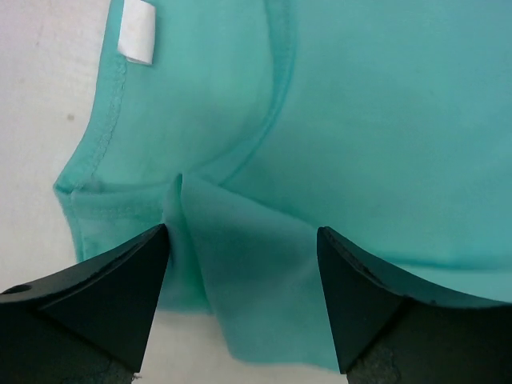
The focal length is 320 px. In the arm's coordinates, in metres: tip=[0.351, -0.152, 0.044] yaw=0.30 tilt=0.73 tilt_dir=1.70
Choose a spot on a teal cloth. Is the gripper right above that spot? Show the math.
Teal cloth: pixel (282, 119)
Where the gripper would land: (240, 222)
Error right in the picture ~ 0.023 m
Error up in the picture ~ 0.055 m
Picture right, in the arm's axes = (cos(yaw), sin(yaw)) = (cos(0.30), sin(0.30)) = (0.955, 0.296)
Picture up, in the arm's axes = (-sin(yaw), cos(yaw)) = (-0.296, 0.955)
Move = error right * picture right + error up * picture up = 0.023 * (0.955, 0.296) + 0.055 * (-0.296, 0.955) = (0.006, 0.059) m
New position = tip + move = (0.351, -0.152) + (0.006, 0.059) = (0.357, -0.093) m
Length of the move = sqrt(0.006**2 + 0.059**2) = 0.059 m
Lined up (within 0.02 m)? 0.059 >= 0.02, so no
